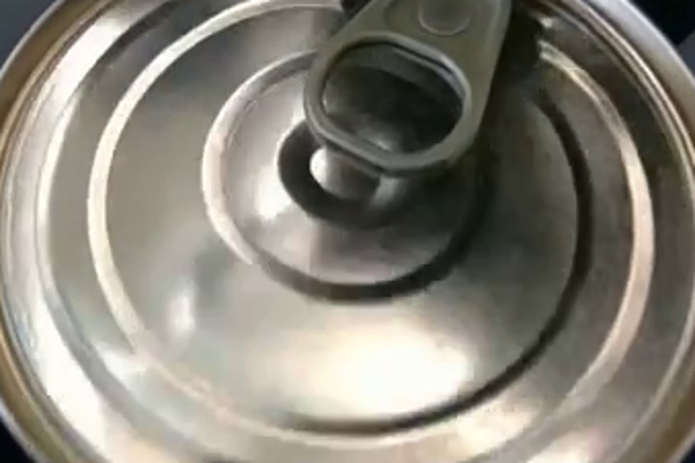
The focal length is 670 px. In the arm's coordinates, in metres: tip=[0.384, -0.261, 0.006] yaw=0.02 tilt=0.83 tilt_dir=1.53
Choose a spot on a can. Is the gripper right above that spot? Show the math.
Can: pixel (353, 228)
Going straight down, the gripper lands at: (327, 329)
Offset right in the picture ≈ -0.002 m
Offset up in the picture ≈ 0.002 m
Picture right, in the arm's axes = (cos(yaw), sin(yaw)) = (cos(0.02), sin(0.02)) = (1.000, 0.020)
Picture up, in the arm's axes = (-sin(yaw), cos(yaw)) = (-0.020, 1.000)
Move = offset right · picture right + offset up · picture up = -0.002 · (1.000, 0.020) + 0.002 · (-0.020, 1.000) = (-0.002, 0.002) m
Target = tip + move = (0.384, -0.261) + (-0.002, 0.002) = (0.382, -0.259) m
Distance to move = √((-0.002)² + 0.002²) = 0.003 m
Lined up (within 0.02 m)? 0.003 < 0.02, so yes
